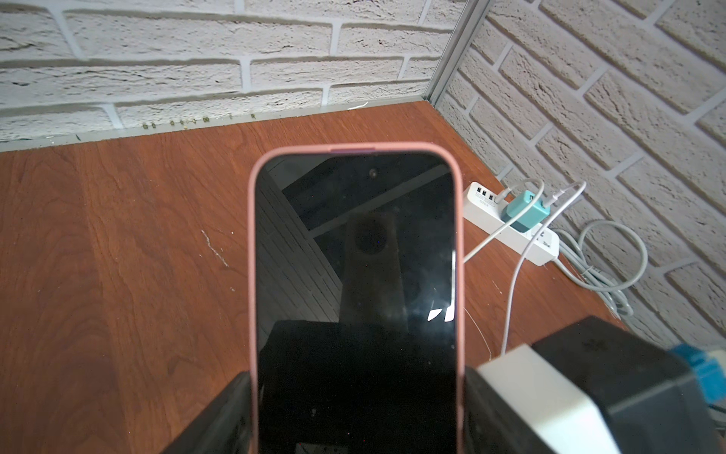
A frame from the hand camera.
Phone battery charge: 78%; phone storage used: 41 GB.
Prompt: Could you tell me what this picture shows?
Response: A pink-edged smartphone with a dark, reflective screen is held upright in front of the camera above a brown wooden surface, with a white power strip and cables near a white brick-patterned wall.

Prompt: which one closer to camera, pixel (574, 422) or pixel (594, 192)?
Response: Pixel (574, 422)

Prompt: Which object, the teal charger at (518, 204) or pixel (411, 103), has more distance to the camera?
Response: Pixel (411, 103)

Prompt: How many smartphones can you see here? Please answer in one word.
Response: One

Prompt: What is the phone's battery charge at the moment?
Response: 78%

